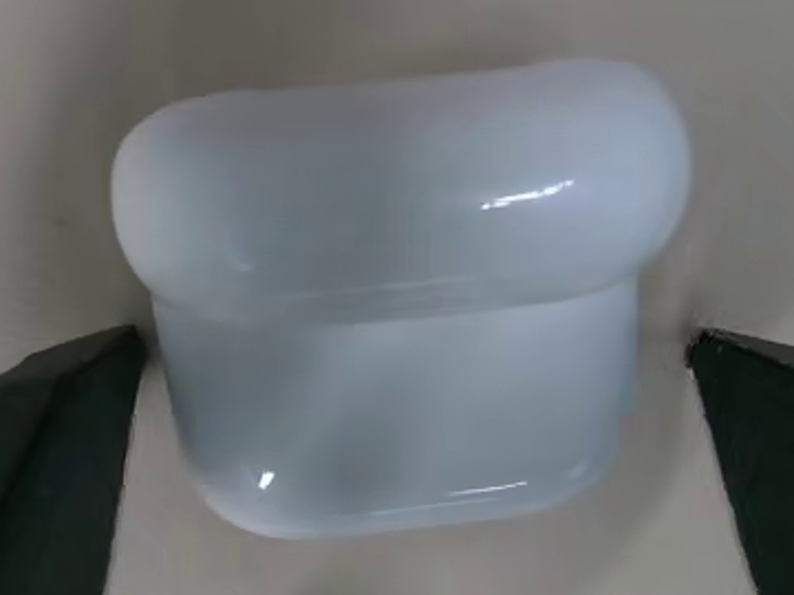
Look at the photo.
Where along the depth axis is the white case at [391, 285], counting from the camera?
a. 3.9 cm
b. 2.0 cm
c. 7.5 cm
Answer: c
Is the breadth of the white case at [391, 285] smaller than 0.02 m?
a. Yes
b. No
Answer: b
